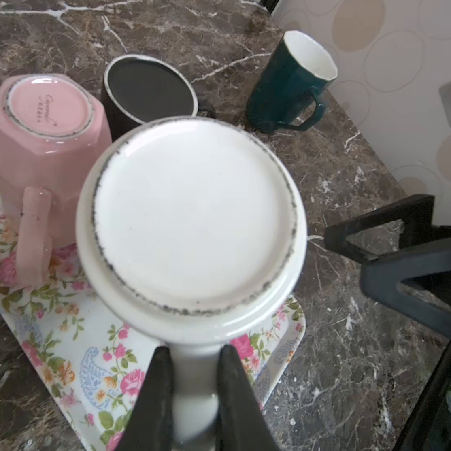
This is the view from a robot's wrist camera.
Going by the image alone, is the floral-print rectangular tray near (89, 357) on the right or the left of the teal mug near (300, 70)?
left

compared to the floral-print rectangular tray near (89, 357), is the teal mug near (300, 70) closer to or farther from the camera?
farther

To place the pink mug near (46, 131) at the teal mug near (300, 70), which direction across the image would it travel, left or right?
right

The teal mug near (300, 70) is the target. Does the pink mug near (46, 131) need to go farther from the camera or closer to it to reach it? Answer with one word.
farther

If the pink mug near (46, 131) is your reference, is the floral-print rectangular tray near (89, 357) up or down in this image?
down

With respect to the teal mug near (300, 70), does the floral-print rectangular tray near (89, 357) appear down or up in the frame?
down

